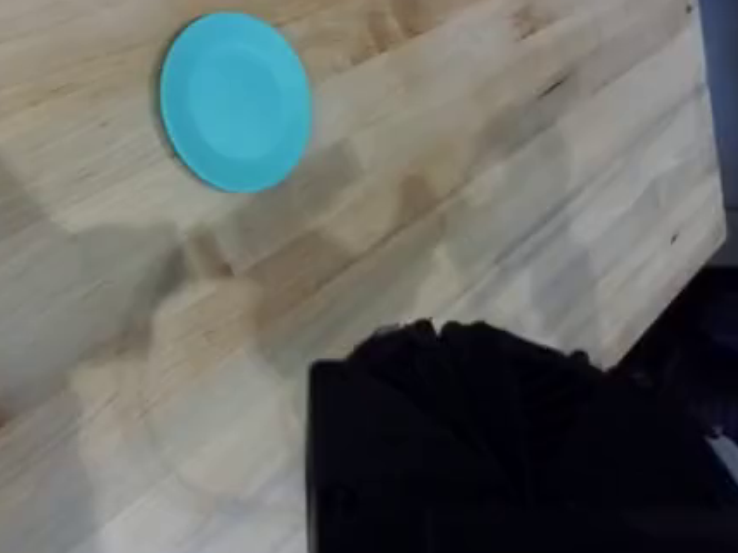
Which is closer to the camera if you compare the spot at pixel x=559, y=271 and the spot at pixel x=76, y=167? -> spot at pixel x=76, y=167
Estimate how far the spot at pixel x=76, y=167 lies from the spot at pixel x=559, y=271 in the physical scene. (in inches) Round it. Number only. -> 20
I want to know how far the spot at pixel x=28, y=205 is from the spot at pixel x=428, y=302. (in inches) Round it. Number only. -> 13
